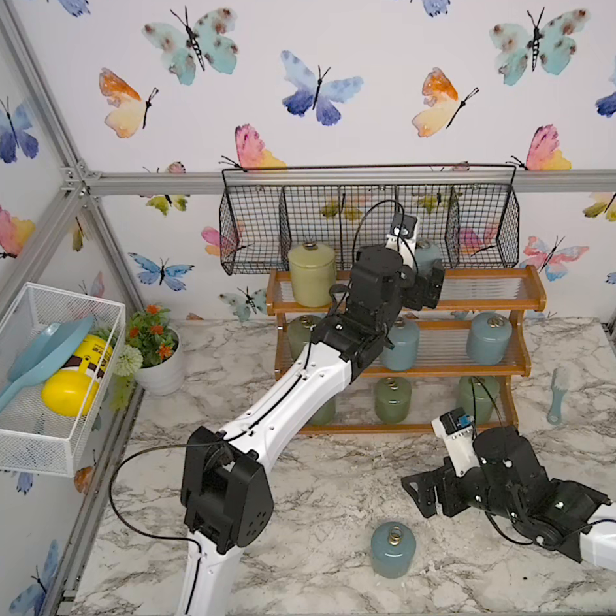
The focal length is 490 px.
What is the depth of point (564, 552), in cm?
58.5
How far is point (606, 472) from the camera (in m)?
0.99
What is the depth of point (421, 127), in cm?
90.1
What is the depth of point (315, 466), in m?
0.99
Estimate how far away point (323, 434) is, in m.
1.04
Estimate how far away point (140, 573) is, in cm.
86.4
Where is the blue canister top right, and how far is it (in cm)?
(392, 546), 80.5 cm
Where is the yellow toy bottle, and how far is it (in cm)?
(74, 388), 71.0 cm
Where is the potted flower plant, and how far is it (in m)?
(151, 357), 1.033 m
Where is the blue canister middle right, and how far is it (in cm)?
(488, 336), 91.6 cm
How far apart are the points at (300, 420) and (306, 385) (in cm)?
4.3
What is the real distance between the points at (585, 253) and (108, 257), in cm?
105.5
